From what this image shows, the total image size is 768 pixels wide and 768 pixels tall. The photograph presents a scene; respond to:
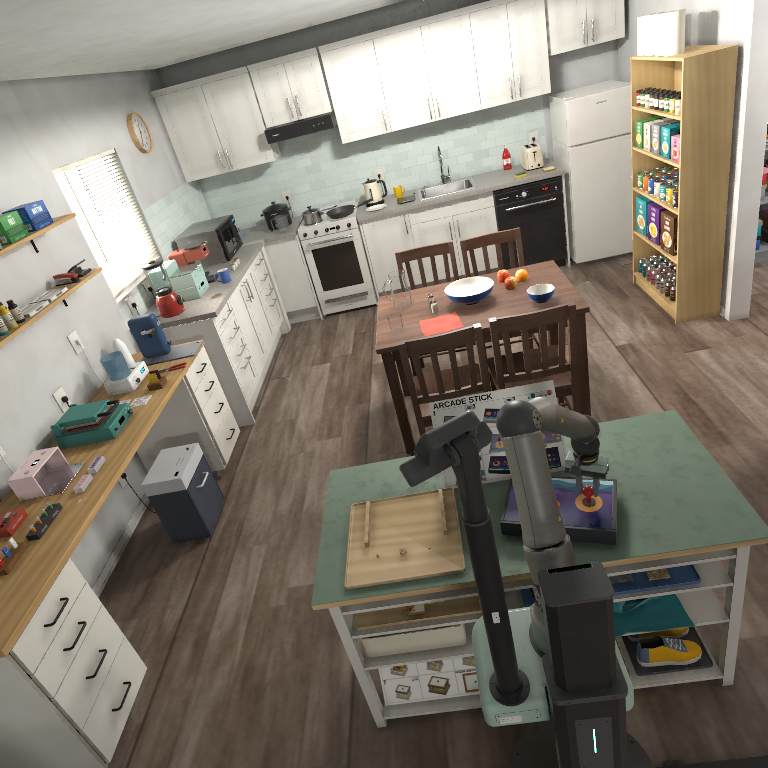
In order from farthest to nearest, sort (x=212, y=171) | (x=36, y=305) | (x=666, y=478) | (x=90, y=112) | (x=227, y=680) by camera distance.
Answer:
(x=212, y=171) → (x=90, y=112) → (x=36, y=305) → (x=227, y=680) → (x=666, y=478)

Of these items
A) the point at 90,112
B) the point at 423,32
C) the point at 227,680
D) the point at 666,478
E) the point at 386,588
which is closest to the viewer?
the point at 386,588

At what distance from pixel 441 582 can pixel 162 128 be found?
16.059 ft

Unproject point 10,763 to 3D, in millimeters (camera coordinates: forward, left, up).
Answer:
(2139, 1392, -1415)

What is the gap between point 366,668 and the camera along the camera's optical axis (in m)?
1.949

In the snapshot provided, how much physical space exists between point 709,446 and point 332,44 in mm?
4152

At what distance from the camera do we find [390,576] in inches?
66.41

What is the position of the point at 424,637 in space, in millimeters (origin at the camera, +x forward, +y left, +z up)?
(1916, -135, -846)

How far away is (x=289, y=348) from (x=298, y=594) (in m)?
2.898

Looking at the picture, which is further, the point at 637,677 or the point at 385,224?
the point at 385,224

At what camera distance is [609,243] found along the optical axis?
5.254m

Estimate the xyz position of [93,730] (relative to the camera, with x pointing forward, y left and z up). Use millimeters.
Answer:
(2111, 1069, -1275)

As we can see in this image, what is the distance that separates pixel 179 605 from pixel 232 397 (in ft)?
5.310

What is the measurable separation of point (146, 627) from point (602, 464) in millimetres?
2351

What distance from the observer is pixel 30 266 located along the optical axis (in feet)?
9.987

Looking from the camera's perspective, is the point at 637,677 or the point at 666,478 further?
the point at 637,677

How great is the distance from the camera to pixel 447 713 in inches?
83.30

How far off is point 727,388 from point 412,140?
3.557 metres

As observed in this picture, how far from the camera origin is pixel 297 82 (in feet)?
16.047

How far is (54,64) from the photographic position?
2998mm

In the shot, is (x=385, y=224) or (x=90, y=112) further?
(x=385, y=224)

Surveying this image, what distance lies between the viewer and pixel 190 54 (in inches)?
180.53

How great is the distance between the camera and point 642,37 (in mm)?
3843
